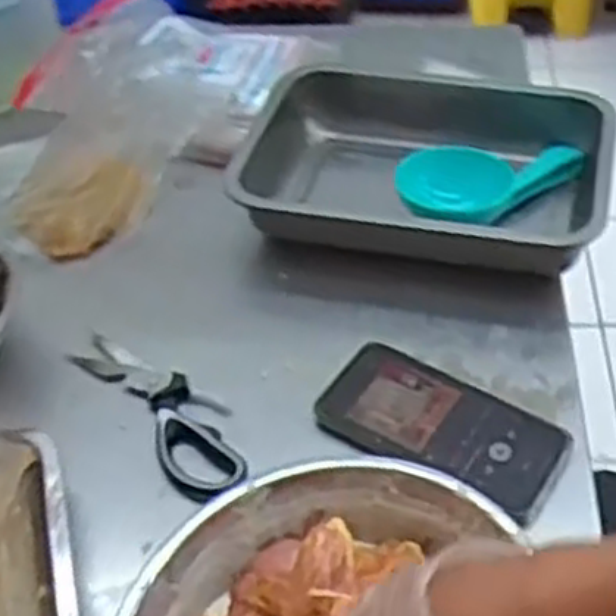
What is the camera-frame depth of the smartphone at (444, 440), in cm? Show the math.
Opposite edges: (335, 377), (556, 481)
Real size across the line of sight ≈ 17.1 cm
Apparent size = √((556 - 335)² + (481 - 377)²) = 244 px
Focal length ≈ 1040 px
Distance = focal length × real size / apparent size = 1040 × 17.1 / 244 = 72.9 cm
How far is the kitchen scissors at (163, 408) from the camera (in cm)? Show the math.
Opposite edges: (94, 332), (226, 491)
Real size across the line of sight ≈ 14.7 cm
Apparent size = √((226 - 94)² + (491 - 332)²) = 207 px
Distance = focal length × real size / apparent size = 1040 × 14.7 / 207 = 73.9 cm
